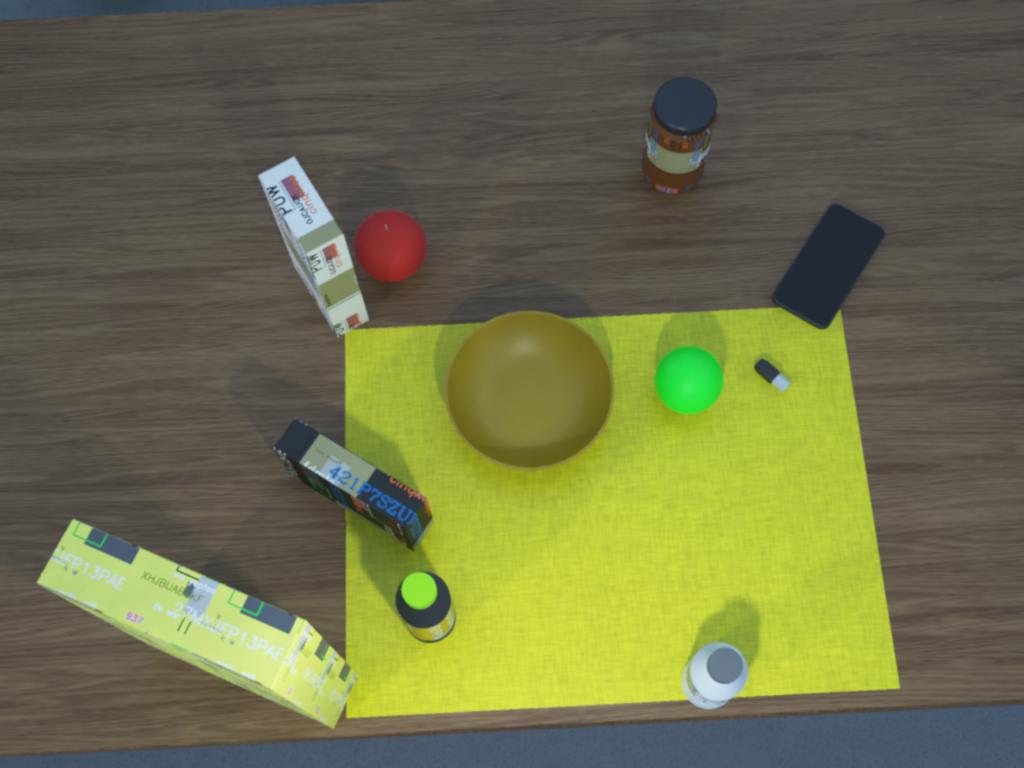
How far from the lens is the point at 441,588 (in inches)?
43.73

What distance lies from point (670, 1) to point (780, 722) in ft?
3.800

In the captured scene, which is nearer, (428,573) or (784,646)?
(428,573)

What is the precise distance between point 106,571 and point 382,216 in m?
0.513

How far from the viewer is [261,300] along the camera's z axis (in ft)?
4.379

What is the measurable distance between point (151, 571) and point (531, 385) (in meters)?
0.488

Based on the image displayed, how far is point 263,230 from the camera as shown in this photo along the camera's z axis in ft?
4.477

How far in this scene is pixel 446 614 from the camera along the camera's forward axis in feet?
3.691

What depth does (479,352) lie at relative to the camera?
128.5 centimetres

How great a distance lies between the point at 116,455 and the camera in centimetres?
127.5

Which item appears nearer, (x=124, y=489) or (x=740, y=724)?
(x=124, y=489)

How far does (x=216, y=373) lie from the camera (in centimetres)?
130.6

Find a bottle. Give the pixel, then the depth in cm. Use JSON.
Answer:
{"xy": [714, 675], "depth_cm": 107.3}

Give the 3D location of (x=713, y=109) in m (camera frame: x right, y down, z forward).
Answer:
(0.205, -0.279, 1.259)

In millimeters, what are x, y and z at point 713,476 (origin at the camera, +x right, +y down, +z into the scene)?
(204, 94, 1258)

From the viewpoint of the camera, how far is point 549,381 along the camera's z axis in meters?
1.293

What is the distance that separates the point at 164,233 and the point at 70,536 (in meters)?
0.518

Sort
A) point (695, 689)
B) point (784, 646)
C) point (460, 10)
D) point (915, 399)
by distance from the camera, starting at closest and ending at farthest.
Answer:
1. point (695, 689)
2. point (784, 646)
3. point (915, 399)
4. point (460, 10)

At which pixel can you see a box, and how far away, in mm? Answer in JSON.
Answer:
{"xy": [315, 245], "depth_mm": 1136}
